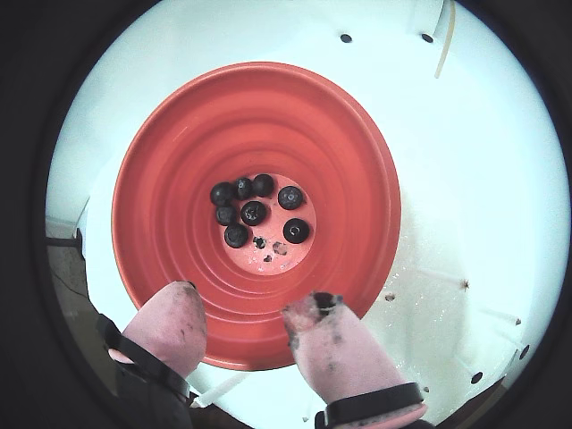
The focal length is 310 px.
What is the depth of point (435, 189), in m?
0.19
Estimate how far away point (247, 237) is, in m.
0.21
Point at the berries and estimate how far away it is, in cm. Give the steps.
Position in the image: (253, 213)
Opposite edges: (240, 213), (266, 213)
Apparent size = 266 − 240 = 26 px
Actual size ≈ 1.8 cm
Depth = focal length × actual size ÷ apparent size = 310 × 1.8 ÷ 26 = 21.5 cm
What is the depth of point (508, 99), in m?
0.18
